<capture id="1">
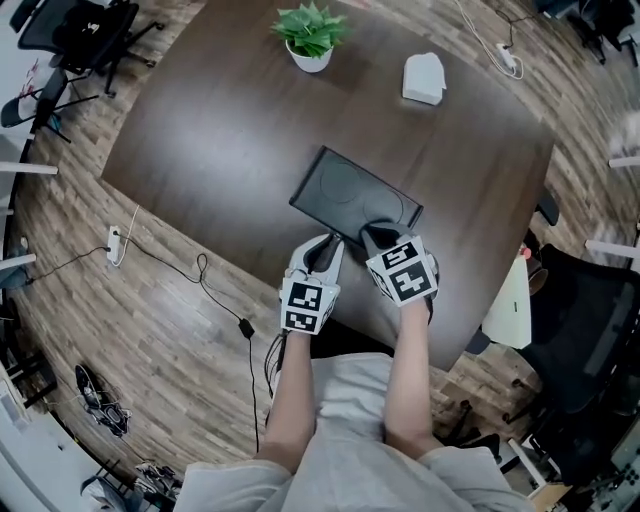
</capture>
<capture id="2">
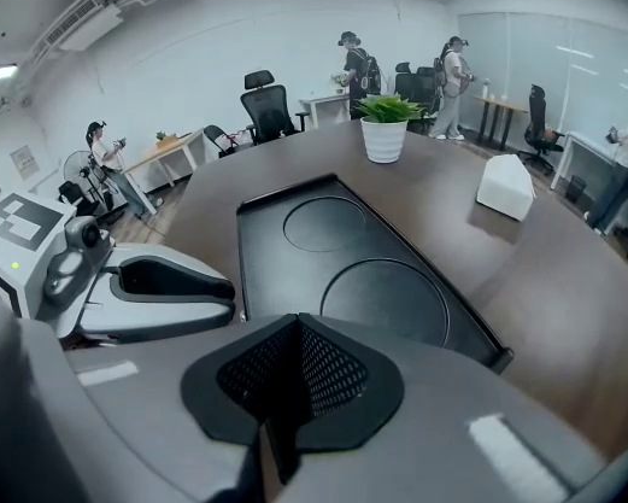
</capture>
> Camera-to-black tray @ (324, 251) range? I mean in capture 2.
152 mm or so.
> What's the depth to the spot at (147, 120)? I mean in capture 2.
1666 mm or so.
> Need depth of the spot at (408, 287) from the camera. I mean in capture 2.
Its depth is about 129 mm.
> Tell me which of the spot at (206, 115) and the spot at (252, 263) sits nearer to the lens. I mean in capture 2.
That would be the spot at (252, 263).
